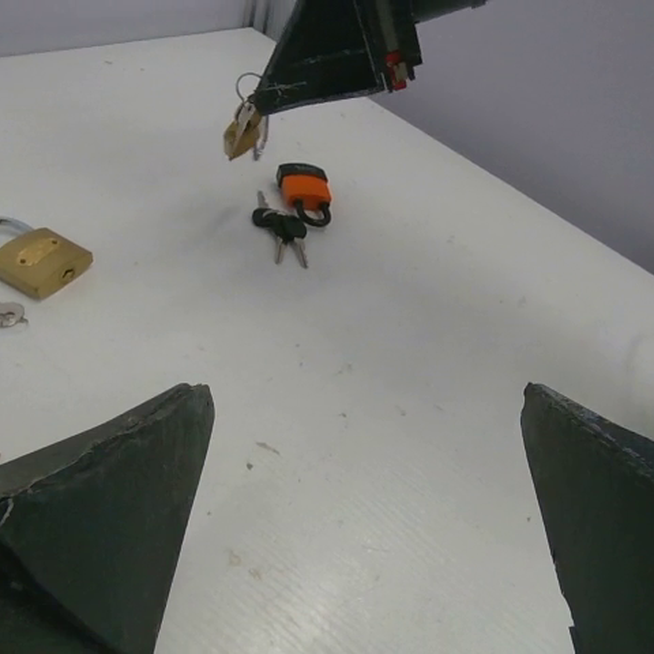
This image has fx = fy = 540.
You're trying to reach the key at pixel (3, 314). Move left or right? Left
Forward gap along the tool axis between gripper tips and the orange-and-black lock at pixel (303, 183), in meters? 0.331 m
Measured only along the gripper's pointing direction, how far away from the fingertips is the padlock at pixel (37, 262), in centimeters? 16.7 cm
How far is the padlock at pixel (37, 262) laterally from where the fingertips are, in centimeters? Left by 21.1 cm
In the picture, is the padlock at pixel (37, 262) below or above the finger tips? Above
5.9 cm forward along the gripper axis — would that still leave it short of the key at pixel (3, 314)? Yes
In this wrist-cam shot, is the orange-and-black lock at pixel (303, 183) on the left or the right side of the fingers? Left
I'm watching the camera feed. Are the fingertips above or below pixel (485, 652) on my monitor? Above
